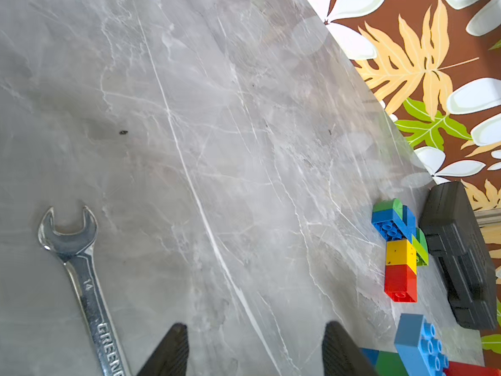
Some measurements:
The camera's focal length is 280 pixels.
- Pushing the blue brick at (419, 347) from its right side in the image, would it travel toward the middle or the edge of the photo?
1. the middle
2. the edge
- 1
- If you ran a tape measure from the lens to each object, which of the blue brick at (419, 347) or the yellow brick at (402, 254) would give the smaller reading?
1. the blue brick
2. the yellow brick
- 1
